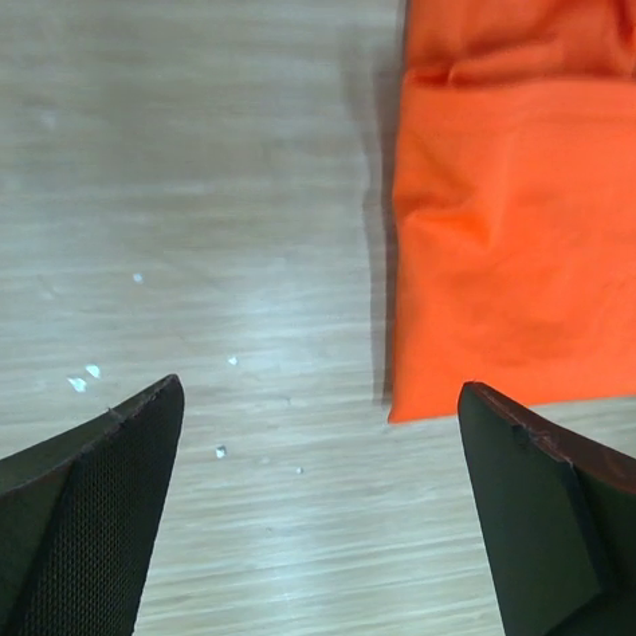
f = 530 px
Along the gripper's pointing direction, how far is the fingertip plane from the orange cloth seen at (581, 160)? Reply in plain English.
The remaining forward travel before the fingers are even with the orange cloth seen at (581, 160) is 126 mm.
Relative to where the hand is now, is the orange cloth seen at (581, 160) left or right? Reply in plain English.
Horizontally, the orange cloth seen at (581, 160) is offset from the gripper to the right.
